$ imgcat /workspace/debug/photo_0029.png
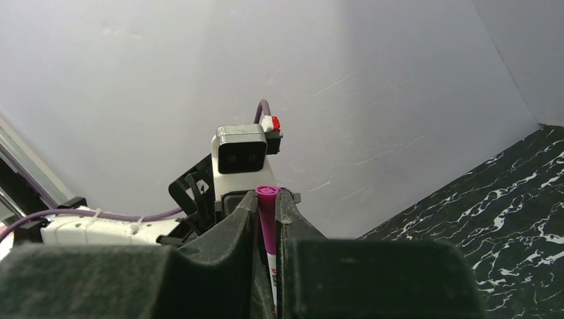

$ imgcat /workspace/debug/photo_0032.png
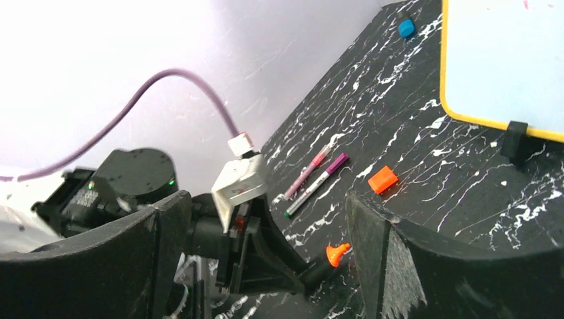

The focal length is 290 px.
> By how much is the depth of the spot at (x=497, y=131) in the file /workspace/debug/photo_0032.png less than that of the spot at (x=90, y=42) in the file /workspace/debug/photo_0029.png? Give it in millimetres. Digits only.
346
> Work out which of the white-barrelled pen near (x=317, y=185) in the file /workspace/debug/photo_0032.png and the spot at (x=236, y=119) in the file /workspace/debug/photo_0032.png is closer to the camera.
white-barrelled pen near (x=317, y=185) in the file /workspace/debug/photo_0032.png
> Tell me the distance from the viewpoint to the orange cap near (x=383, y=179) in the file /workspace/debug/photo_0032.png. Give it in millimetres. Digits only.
354
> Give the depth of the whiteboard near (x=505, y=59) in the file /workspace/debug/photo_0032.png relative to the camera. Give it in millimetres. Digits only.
248
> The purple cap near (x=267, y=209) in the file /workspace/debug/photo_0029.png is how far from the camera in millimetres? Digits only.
133
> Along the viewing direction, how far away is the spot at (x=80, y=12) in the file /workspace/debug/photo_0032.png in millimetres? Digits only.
601
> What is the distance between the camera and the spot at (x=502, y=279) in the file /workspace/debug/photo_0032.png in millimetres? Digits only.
48
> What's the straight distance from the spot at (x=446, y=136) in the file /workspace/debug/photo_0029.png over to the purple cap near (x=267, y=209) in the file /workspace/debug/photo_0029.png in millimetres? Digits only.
640
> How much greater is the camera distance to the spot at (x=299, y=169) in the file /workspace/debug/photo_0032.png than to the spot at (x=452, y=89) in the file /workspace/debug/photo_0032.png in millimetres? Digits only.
239
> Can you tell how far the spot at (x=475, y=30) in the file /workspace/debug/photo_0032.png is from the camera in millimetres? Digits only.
268
